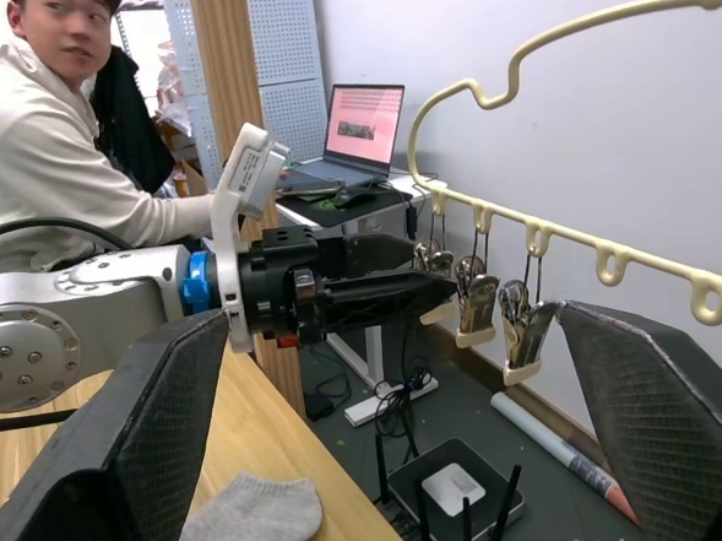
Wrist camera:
**Question:** Could you work out the distance between the spot at (302,248) and the spot at (653,428)? [cm] Return JSON.
**Answer:** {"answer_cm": 20.0}

**Question:** Which one's nearer, the spot at (240,42) or the spot at (188,531)? Return JSON.
**Answer:** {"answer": "spot at (188,531)"}

**Question:** the depth at the spot at (457,507)? [cm] Return JSON.
**Answer:** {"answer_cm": 102.3}

**Question:** The spot at (302,248): more than 50 cm from the lens or not? Return JSON.
**Answer:** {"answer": false}

**Question:** Guess how far the spot at (653,428) is from the lens. [cm] Return JSON.
**Answer:** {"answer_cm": 7.4}

**Question:** Find the depth of the spot at (76,303). [cm] Return JSON.
**Answer:** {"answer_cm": 22.5}

**Question:** Looking at this photo, what's the depth of the spot at (357,310)? [cm] Return JSON.
**Answer:** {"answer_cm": 24.5}

